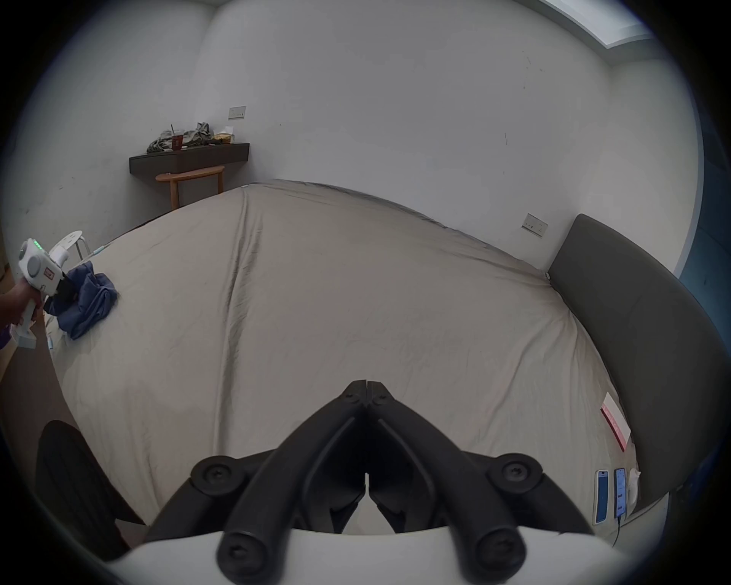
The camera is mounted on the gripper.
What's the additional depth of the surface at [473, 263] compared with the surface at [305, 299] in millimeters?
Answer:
399
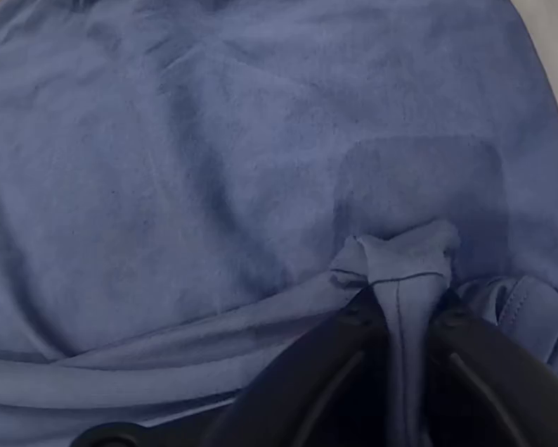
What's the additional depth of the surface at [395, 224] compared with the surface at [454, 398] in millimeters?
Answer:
44
